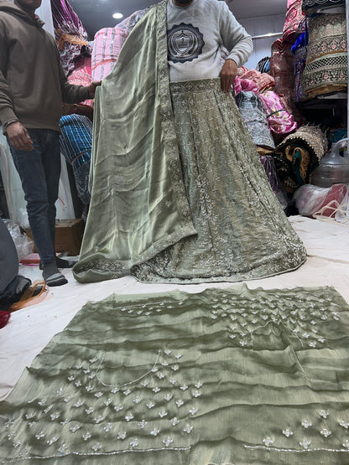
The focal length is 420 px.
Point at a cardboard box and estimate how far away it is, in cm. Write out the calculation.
Pixel: (67, 235)
Endpoints: (28, 236), (83, 233)
Span in the image = √((83 - 28)² + (236 - 233)²) = 55 px
Actual span ≈ 38.1 cm
Depth = focal length × actual span / span in the image = 420 × 38.1 / 55 = 290.9 cm
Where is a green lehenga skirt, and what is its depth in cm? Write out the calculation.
Pixel: (222, 198)
Endpoints: (204, 80), (236, 280)
Span in the image = √((236 - 204)² + (280 - 80)²) = 203 px
Actual span ≈ 106.9 cm
Depth = focal length × actual span / span in the image = 420 × 106.9 / 203 = 221.2 cm
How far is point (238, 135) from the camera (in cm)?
230.6
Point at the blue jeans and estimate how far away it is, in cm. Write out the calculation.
Pixel: (41, 186)
Endpoints: (38, 129), (44, 261)
Span in the image = √((44 - 38)² + (261 - 129)²) = 132 px
Actual span ≈ 73.7 cm
Depth = focal length × actual span / span in the image = 420 × 73.7 / 132 = 234.5 cm
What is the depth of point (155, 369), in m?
1.468
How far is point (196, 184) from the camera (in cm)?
224.5
